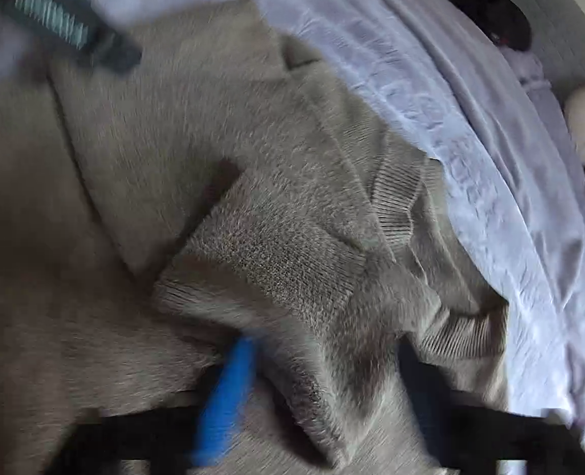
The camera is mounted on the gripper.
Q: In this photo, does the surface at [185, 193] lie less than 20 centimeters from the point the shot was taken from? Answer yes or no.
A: yes
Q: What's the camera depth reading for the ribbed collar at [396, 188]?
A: 18.8 centimeters
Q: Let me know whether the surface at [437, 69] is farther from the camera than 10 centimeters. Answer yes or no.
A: yes
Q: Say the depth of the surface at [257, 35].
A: 18.0 centimeters
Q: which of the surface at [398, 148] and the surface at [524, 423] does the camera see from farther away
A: the surface at [398, 148]
